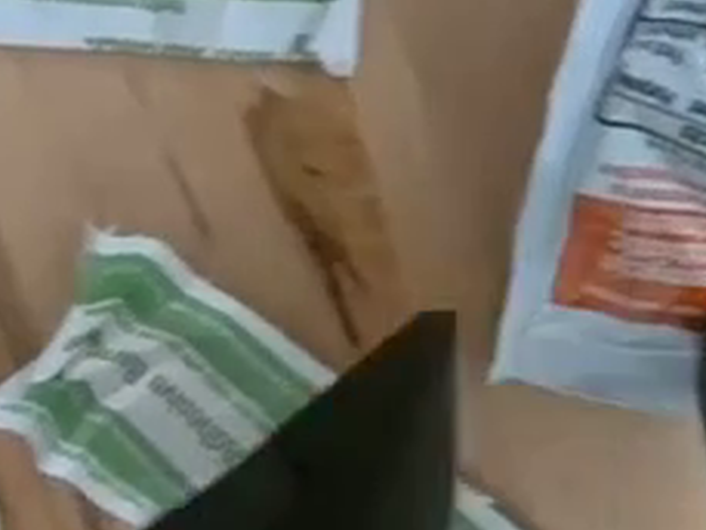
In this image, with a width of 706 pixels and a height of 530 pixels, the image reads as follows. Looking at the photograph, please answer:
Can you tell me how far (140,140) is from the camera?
110 millimetres

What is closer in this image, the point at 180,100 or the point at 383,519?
the point at 383,519

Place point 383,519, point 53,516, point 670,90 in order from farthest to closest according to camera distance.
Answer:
point 53,516, point 670,90, point 383,519

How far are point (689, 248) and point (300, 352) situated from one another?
0.04 meters

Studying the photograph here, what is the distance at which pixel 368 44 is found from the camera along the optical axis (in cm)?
10.0

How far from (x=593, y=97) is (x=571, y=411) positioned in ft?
0.11

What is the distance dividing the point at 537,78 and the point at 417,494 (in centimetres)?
4.2

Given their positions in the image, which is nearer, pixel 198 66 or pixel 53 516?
pixel 198 66

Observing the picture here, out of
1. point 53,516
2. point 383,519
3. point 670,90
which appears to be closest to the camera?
point 383,519

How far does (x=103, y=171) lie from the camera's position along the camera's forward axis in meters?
0.11

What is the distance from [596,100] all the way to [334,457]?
0.146ft

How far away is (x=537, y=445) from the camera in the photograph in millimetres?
108

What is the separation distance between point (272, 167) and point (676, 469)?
53 millimetres

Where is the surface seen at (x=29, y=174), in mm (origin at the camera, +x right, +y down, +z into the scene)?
(-35, -10, 115)

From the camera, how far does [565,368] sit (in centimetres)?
10.4

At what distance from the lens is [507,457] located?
0.359 feet

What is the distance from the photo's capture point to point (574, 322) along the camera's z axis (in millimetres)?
103

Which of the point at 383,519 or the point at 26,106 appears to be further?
the point at 26,106

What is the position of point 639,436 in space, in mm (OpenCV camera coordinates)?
(31, 18, 104)

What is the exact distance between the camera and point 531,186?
10.0 centimetres

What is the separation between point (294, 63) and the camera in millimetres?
102

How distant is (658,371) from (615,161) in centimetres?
2.3

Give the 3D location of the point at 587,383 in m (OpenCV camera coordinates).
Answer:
(0.025, 0.013, 0.104)
